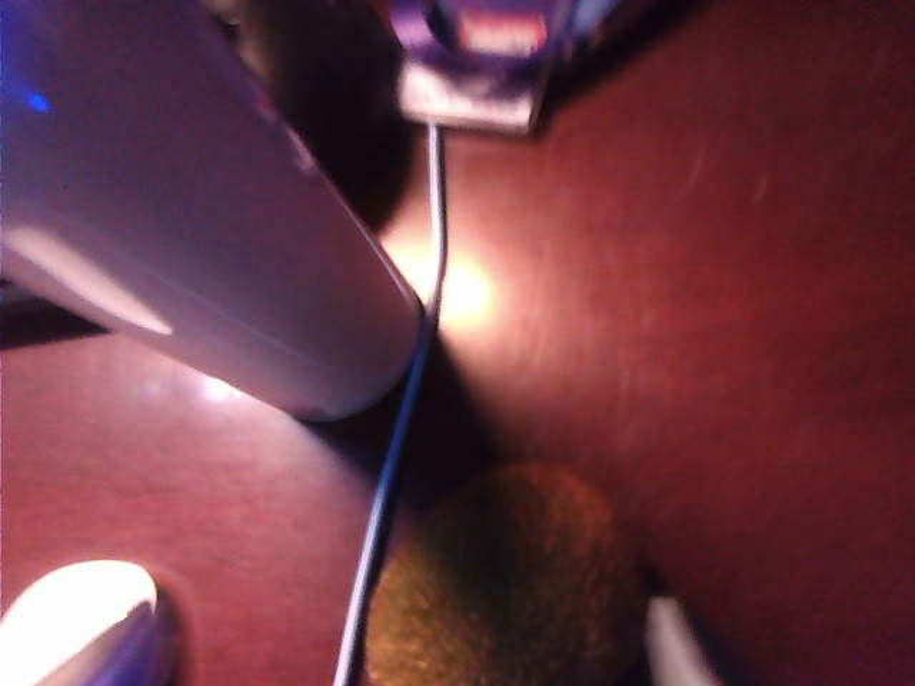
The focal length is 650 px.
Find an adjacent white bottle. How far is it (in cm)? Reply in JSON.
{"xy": [188, 216], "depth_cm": 12.3}
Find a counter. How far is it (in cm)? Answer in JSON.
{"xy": [715, 287], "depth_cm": 20.4}
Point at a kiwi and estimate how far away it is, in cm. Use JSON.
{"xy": [501, 579], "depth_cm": 14.3}
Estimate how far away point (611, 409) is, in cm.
19.7
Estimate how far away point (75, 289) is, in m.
0.126
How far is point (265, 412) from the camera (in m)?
0.226
